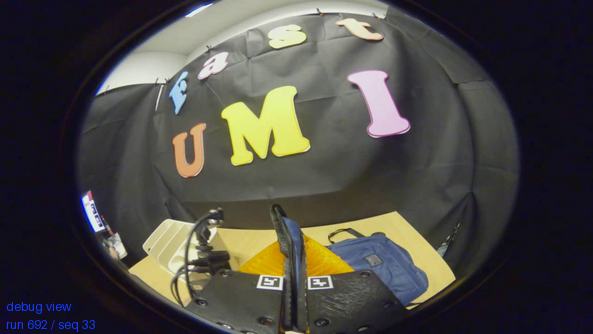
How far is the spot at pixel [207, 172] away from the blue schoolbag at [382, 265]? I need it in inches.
approx 30.8 inches
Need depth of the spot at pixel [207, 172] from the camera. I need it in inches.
Its depth is about 24.8 inches.
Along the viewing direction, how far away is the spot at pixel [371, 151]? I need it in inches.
Approximately 18.4 inches.
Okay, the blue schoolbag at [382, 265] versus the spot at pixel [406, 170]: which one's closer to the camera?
I'd say the blue schoolbag at [382, 265].
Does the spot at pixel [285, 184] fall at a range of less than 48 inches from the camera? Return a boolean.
true
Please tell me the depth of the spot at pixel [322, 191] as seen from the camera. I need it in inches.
Estimated at 21.4 inches.
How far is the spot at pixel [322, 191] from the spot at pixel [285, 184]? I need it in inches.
approx 5.8 inches
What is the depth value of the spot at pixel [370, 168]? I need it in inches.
It's about 19.2 inches away.
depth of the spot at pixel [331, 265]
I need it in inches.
3.3 inches.
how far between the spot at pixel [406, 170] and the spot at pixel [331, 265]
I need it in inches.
Approximately 22.1 inches.
